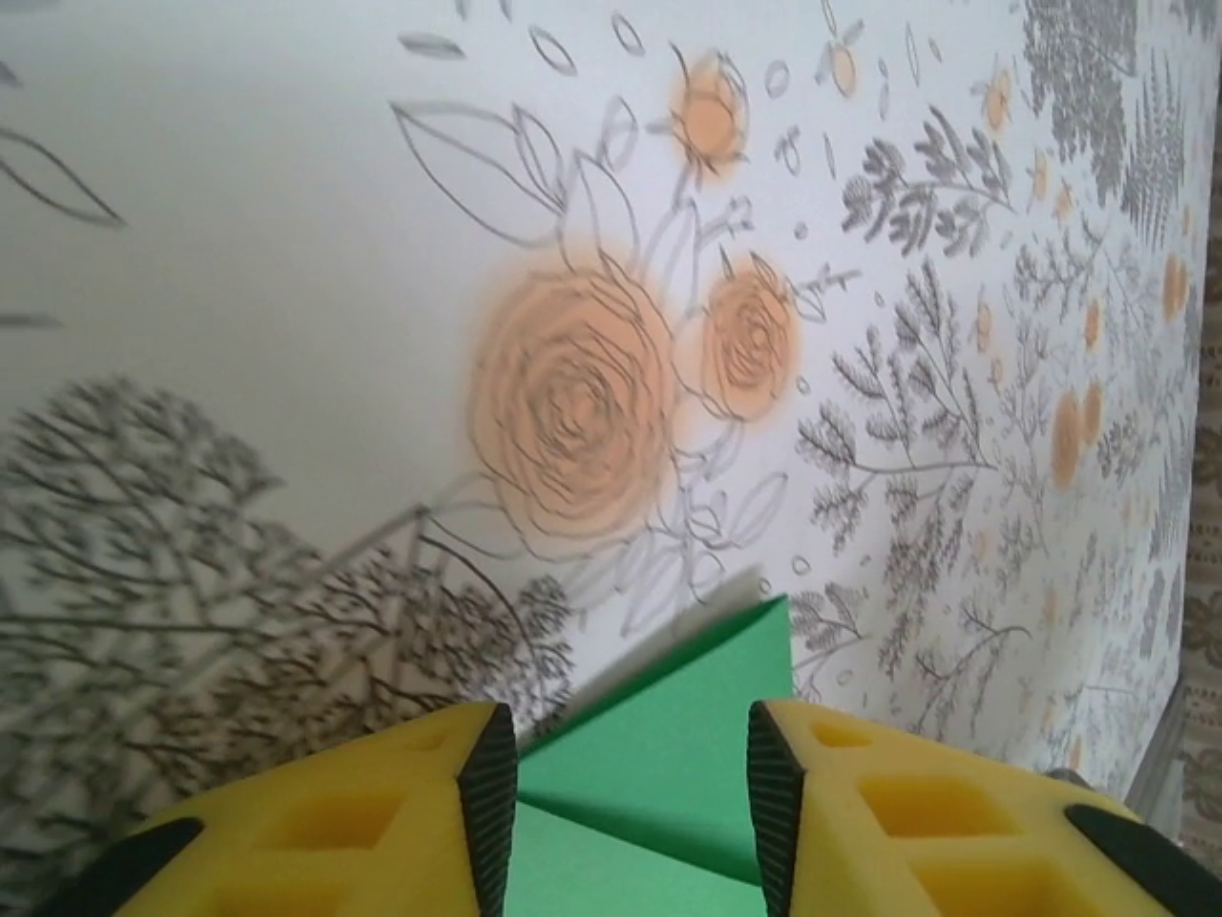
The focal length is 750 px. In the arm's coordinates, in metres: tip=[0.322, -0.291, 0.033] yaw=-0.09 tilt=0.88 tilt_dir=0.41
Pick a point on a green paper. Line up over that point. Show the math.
Green paper: at (652, 768)
Where the gripper would land: (541, 696)
Gap right in the picture: about 0.021 m
Gap up in the picture: about -0.018 m
Picture right, in the arm's axes = (cos(yaw), sin(yaw)) = (cos(-0.09), sin(-0.09)) = (0.996, -0.090)
Picture up, in the arm's axes = (-sin(yaw), cos(yaw)) = (0.090, 0.996)
Move = gap right * picture right + gap up * picture up = 0.021 * (0.996, -0.090) + (-0.018) * (0.090, 0.996) = (0.019, -0.020) m
Target = tip + move = (0.322, -0.291) + (0.019, -0.020) = (0.341, -0.311) m
Length of the move = sqrt(0.019^2 + (-0.020)^2) = 0.028 m
Lined up already (within 0.02 m)? 0.028 >= 0.02, so no
